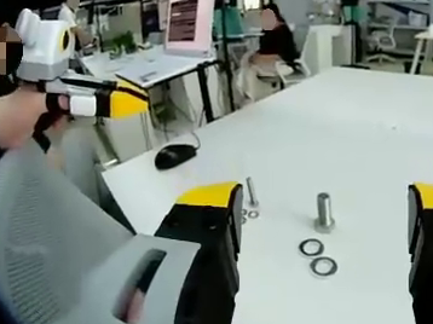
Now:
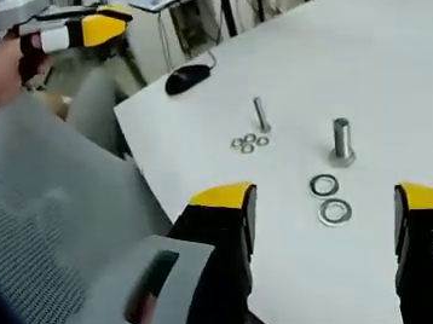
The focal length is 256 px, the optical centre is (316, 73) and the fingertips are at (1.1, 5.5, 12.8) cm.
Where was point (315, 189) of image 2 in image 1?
[303, 250]
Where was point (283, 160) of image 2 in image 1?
[273, 229]
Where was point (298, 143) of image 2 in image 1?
[285, 215]
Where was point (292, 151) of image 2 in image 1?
[280, 222]
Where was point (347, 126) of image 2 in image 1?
[328, 199]
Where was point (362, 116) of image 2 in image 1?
[339, 191]
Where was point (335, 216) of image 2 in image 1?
[323, 270]
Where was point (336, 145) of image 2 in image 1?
[320, 215]
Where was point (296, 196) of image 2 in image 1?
[287, 257]
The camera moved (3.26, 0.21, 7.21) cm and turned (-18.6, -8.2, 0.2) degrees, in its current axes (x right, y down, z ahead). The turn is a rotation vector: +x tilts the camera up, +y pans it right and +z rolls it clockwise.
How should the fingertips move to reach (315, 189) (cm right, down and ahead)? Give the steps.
Same point in image 1: (303, 250)
Lens distortion: too large to triangulate
Estimated depth: about 27.2 cm
Right of the camera: about -0.2 cm
Down from the camera: about 13.2 cm
From the fingertips = (right, down, depth) - fingertips = (-0.2, 13.2, 27.2) - (1.1, 5.5, 12.8) = (-1.3, 7.7, 14.4) cm
Between the fingers? no
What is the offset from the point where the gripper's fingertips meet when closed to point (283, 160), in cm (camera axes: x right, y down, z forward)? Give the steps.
Same point in image 1: (273, 229)
Lens distortion: too large to triangulate
Estimated depth: about 31.4 cm
Right of the camera: about -4.2 cm
Down from the camera: about 11.1 cm
From the fingertips = (right, down, depth) - fingertips = (-4.2, 11.1, 31.4) - (1.1, 5.5, 12.8) = (-5.3, 5.6, 18.6) cm
Between the fingers? no
